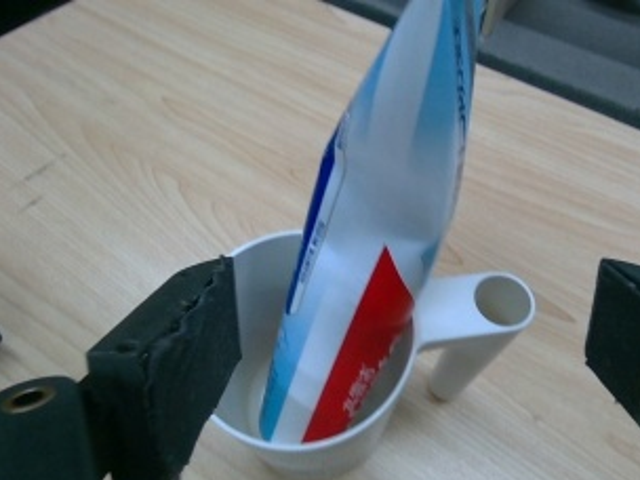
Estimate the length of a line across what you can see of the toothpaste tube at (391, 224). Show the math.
True size ≈ 3.9 cm
Edges: (313, 204), (441, 237)
Apparent size = √((441 − 313)² + (237 − 204)²) = 132 px
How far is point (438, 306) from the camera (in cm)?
15.2
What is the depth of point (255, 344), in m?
0.195
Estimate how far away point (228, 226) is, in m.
0.284
